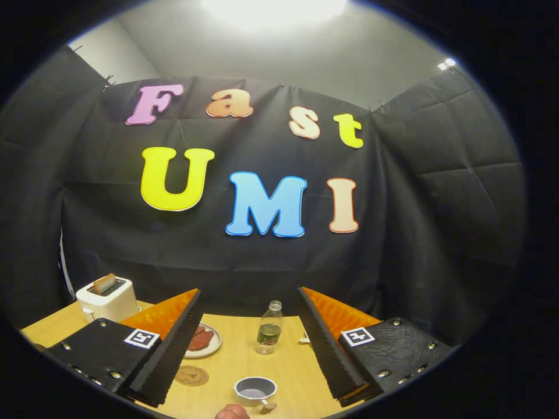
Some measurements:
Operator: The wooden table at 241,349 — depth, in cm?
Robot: 40.8 centimeters
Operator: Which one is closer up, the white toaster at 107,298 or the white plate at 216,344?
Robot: the white toaster
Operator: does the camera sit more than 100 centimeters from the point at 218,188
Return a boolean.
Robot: false
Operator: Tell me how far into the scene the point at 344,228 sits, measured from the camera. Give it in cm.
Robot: 90.9 centimeters
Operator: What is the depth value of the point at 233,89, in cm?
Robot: 84.8 centimeters
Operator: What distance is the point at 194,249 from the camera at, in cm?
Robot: 70.3 centimeters
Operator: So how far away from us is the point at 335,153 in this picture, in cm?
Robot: 96.5 centimeters
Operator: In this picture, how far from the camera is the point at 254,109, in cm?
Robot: 86.9 centimeters
